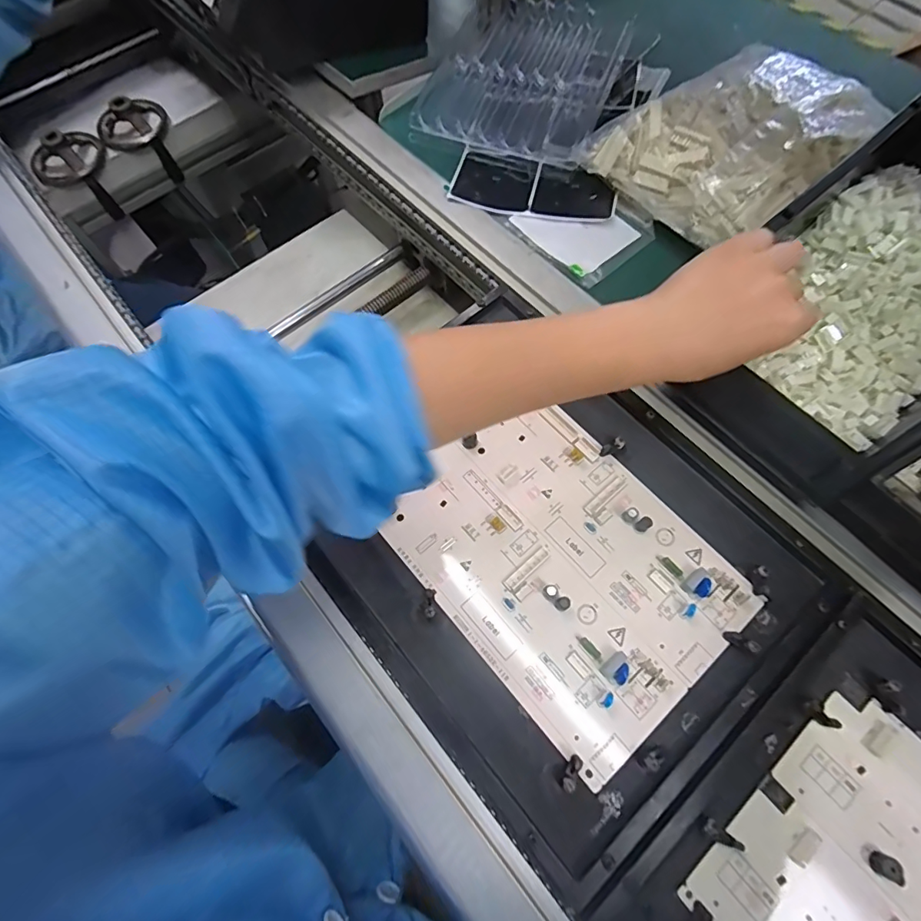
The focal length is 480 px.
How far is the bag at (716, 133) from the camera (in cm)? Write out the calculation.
Edge pixels: (579, 159), (891, 113)
True size ≈ 28.4 cm
Size in the image = √((891 − 579)² + (159 − 113)²) = 315 px
Depth = focal length × true size / size in the image = 480 × 28.4 / 315 = 43.3 cm
